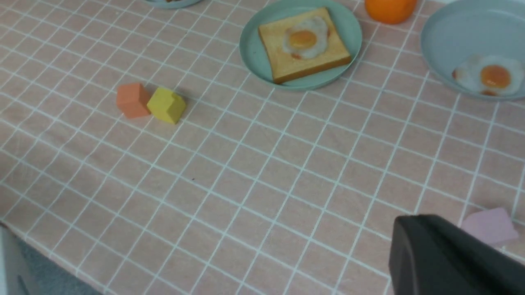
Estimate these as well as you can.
1. The arm must reach the fried egg at (305, 41), starting from the orange cube at (133, 96); which direction across the image is that, left or right?
a. right
b. left
a
2. To drag the orange cube at (133, 96) away from the fried egg at (305, 41), should I pull it rightward in the picture?
a. no
b. yes
a
